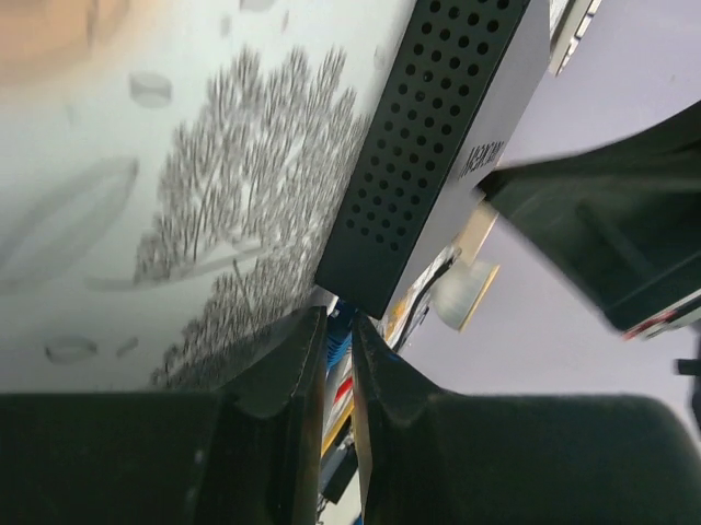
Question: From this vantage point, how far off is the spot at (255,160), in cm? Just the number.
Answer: 7.8

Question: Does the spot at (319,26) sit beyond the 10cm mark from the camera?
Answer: no

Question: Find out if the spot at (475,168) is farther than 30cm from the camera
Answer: no

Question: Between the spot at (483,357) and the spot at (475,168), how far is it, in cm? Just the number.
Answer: 73.0

